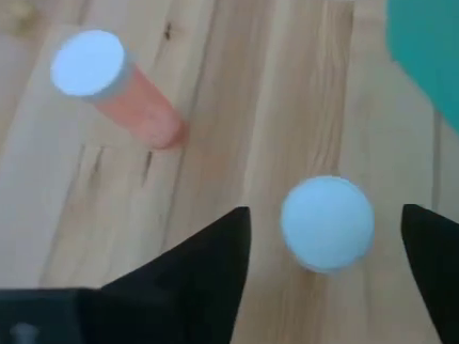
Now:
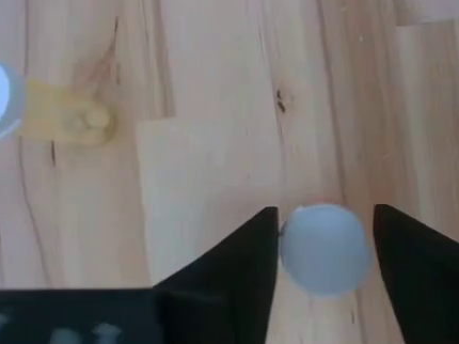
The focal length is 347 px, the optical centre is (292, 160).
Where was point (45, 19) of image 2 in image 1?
out of view
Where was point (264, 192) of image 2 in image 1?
hidden
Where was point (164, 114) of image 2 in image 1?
[78, 22]
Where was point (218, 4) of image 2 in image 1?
out of view
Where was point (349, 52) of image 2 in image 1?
[235, 6]
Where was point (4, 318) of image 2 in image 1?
on the gripper
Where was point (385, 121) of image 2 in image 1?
[245, 61]
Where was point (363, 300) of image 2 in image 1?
[176, 205]
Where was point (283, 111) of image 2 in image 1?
[167, 39]
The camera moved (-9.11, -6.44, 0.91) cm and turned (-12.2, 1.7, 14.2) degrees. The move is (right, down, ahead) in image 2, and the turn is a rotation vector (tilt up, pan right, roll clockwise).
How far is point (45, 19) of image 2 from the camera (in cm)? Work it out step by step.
Match in image 1: out of view, so can't triangulate
Depth by eye ~ 17.9 cm
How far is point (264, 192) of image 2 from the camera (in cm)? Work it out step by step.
Match in image 1: hidden, so can't triangulate
Depth by eye ~ 16.5 cm
